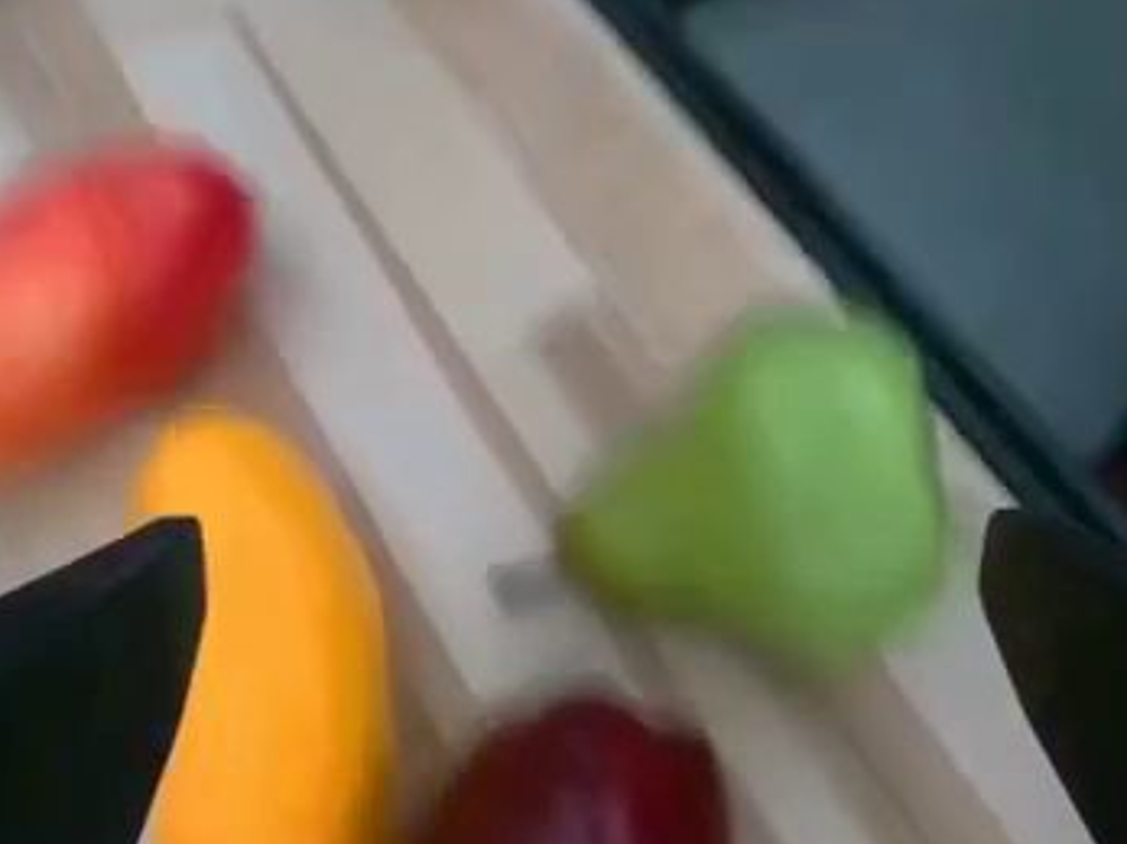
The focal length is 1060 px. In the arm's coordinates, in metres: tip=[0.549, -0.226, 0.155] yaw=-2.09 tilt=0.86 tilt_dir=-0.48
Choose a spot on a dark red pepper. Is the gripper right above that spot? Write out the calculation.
Dark red pepper: at (553, 832)
Going straight down, the gripper lands at: (580, 744)
Error right in the image ≈ -0.005 m
Error up in the image ≈ -0.016 m
Image right, in the arm's axes = (cos(yaw), sin(yaw)) = (cos(-2.09), sin(-2.09)) = (-0.496, -0.868)
Image up, in the arm's axes = (-sin(yaw), cos(yaw)) = (0.868, -0.496)
Move = error right × image right + error up × image up = -0.005 × (-0.496, -0.868) + (-0.016) × (0.868, -0.496) = (-0.011, 0.012) m
Target = tip + move = (0.549, -0.226) + (-0.011, 0.012) = (0.538, -0.214) m
Distance to move = √((-0.011)² + 0.012²) = 0.016 m
Lined up (within 0.02 m)? 0.016 < 0.02, so yes
